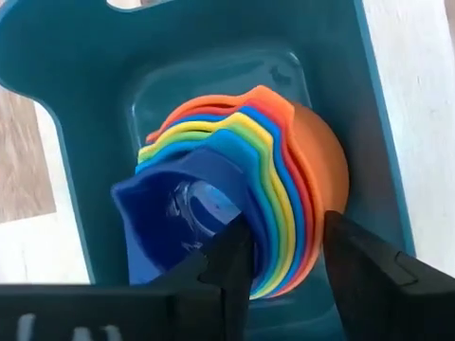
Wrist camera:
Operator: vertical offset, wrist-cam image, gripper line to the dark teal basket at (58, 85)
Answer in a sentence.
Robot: Go 44mm up.
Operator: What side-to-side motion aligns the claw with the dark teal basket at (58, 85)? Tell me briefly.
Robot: Something like 104mm left.
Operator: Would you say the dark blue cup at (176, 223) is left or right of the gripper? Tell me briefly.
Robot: Left, that's it.
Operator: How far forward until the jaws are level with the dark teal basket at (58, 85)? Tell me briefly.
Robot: 50mm from the fingertips.
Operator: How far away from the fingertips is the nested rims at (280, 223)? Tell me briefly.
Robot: 15mm away.
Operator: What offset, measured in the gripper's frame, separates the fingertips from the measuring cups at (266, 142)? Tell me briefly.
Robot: Estimate: 9mm left, 31mm up and 4mm back.
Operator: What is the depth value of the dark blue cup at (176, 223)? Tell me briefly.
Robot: Somewhere near 114mm.
